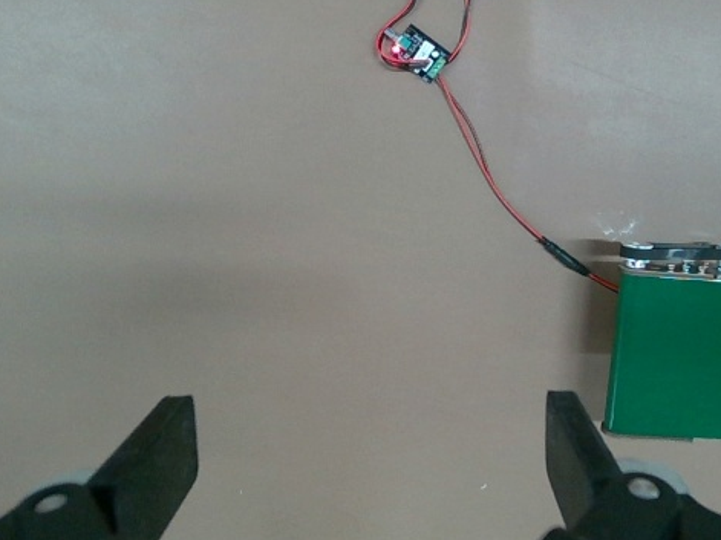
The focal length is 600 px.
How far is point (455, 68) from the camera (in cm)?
57.6
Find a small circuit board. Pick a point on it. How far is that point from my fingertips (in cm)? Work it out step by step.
Where the fingertips would meet: at (374, 406), depth ≈ 16.4 cm
Small circuit board: at (415, 45), depth ≈ 56.6 cm
Forward = object depth − fingertip depth = 56.6 − 16.4 = 40.2 cm
Right of the fingertips ≈ 1.4 cm
Down from the fingertips ≈ -19.3 cm
Total distance = √(forward² + right² + down²) = √(40.2² + 1.4² + (-19.3)²) = 44.6 cm
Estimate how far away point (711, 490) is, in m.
0.623
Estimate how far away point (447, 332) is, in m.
0.601
